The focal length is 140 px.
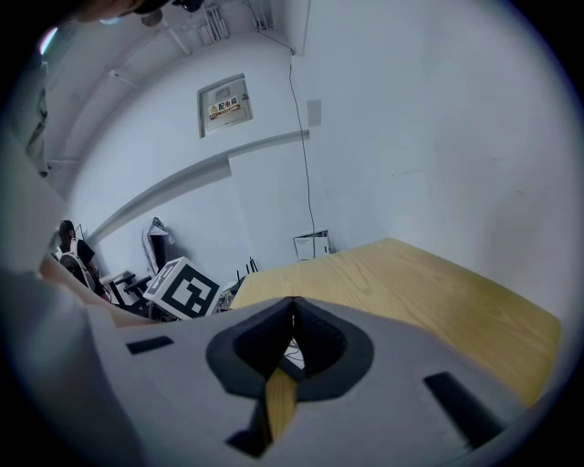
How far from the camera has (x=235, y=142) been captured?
879mm

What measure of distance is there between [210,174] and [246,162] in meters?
0.380

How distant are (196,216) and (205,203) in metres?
0.155

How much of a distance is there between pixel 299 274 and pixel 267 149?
94.0 cm

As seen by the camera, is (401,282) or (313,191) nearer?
(401,282)

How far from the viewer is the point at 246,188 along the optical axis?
997 millimetres

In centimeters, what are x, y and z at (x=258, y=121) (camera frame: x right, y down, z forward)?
(-25.5, -81.0, 85.1)

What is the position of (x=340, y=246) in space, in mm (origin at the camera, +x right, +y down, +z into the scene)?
(376, 127, 1045)

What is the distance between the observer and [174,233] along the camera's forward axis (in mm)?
1129

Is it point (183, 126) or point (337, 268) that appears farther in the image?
point (183, 126)

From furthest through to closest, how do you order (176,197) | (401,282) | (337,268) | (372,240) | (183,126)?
(176,197) > (183,126) > (372,240) > (337,268) > (401,282)

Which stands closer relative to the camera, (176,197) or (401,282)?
(401,282)

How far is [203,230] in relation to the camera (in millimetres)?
1134

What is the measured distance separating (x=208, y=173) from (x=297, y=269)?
1143 millimetres

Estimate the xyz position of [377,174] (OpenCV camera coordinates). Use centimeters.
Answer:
(34.1, -22.7, 48.4)

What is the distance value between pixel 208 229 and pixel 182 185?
49.8cm

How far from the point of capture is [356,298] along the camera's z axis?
26.5 centimetres

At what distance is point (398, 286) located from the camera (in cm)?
25.2

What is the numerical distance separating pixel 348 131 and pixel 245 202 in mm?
829

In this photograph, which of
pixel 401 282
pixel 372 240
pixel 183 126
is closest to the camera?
pixel 401 282

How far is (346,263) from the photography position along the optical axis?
0.417 metres

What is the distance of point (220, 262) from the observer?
3.924ft

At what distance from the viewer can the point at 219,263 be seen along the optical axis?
47.15 inches
